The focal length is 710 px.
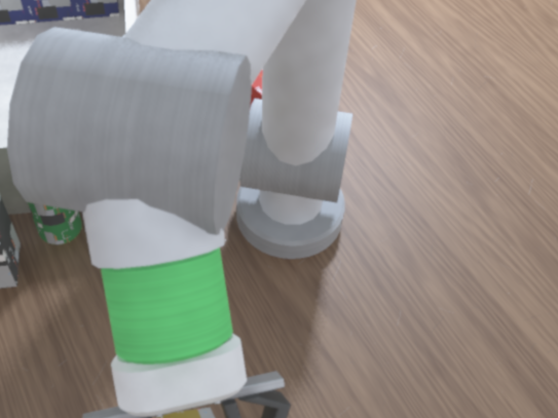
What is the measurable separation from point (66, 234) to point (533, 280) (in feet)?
1.840

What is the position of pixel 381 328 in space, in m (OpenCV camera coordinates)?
(0.116, 0.135, 0.809)

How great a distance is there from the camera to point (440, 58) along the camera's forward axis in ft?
3.620

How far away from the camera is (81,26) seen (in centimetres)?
110.5

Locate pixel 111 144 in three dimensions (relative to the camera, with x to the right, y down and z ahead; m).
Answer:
(-0.084, -0.032, 0.354)

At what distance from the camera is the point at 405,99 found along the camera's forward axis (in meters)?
1.043

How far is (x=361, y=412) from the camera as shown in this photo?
746 millimetres

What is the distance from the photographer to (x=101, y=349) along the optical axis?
77.2 centimetres

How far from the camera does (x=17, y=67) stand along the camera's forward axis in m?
1.040

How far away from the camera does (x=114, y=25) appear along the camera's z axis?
111.0 centimetres

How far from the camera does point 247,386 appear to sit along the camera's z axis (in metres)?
0.424

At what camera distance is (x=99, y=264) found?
0.386 meters

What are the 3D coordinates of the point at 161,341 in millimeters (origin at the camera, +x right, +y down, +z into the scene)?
(-63, 72, 382)
